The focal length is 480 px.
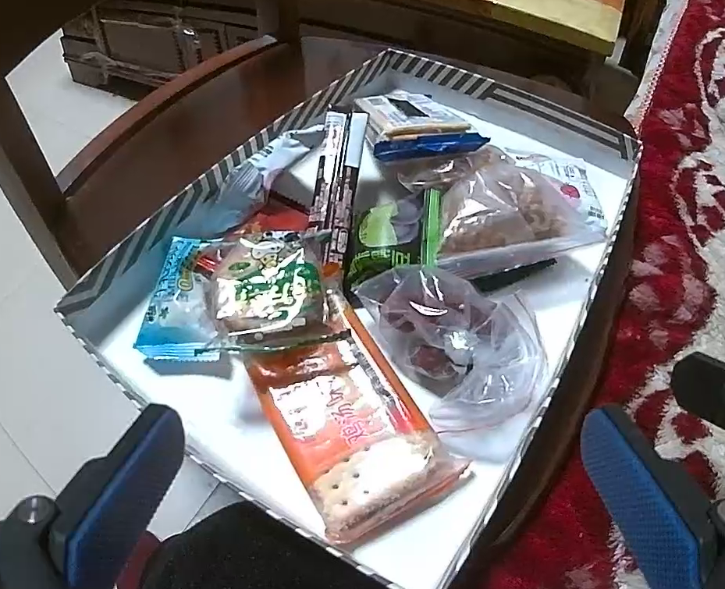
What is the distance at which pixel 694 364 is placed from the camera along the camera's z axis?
0.118 metres

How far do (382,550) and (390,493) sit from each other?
0.094ft

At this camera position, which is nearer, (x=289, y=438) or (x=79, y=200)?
(x=289, y=438)

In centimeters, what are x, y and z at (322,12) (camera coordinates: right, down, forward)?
(-6.8, -45.4, 67.4)

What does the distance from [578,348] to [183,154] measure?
31.1 centimetres

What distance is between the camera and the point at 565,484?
0.211m

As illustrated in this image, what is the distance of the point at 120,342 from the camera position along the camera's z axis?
0.790 ft

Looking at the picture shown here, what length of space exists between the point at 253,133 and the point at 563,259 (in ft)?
0.822

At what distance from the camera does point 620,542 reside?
0.186 m

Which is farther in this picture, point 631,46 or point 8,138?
point 631,46

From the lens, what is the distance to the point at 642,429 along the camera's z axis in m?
0.224

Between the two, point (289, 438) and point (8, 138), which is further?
point (8, 138)

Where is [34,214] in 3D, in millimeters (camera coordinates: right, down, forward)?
(-247, -57, 295)

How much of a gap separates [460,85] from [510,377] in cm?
26.0

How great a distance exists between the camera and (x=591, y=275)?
10.40 inches

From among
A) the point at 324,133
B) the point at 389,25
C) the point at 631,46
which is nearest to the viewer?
the point at 324,133

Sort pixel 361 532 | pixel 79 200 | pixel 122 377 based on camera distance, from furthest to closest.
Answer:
1. pixel 79 200
2. pixel 122 377
3. pixel 361 532

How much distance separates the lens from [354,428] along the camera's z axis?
190 millimetres

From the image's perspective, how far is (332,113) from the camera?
274 mm

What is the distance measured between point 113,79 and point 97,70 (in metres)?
0.082

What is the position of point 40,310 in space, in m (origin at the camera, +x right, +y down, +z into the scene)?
(-0.616, 0.038, 0.767)

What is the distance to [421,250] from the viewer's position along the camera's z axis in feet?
0.790

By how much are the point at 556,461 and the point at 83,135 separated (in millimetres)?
1305
